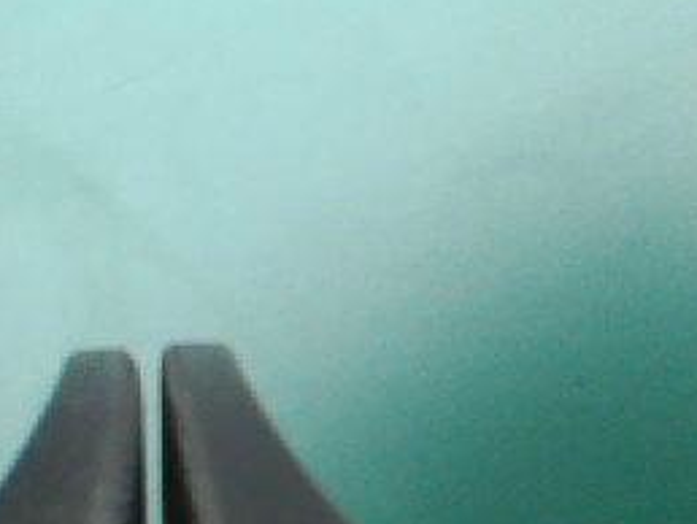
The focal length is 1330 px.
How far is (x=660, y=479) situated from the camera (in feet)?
1.27

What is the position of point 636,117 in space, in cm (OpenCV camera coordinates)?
(8.7, -4.5, 42.8)

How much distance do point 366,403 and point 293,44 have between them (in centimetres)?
11.1

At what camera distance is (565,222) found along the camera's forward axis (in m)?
0.41

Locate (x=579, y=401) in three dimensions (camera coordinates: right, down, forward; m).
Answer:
(0.062, 0.037, 0.390)

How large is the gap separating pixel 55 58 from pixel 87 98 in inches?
0.64

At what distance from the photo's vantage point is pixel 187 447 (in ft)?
0.32

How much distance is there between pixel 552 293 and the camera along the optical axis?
1.312ft

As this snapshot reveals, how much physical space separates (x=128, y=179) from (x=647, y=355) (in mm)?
153

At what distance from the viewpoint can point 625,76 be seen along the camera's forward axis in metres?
0.43

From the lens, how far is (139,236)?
14.70 inches

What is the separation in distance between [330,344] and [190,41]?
10.0cm

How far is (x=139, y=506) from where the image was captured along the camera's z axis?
99 millimetres

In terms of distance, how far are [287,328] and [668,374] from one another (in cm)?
10.8

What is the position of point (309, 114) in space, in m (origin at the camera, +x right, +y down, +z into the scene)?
(-0.011, -0.044, 0.400)

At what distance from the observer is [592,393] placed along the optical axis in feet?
1.29

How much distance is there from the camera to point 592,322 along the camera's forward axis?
1.311 feet

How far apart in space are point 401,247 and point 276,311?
0.04m
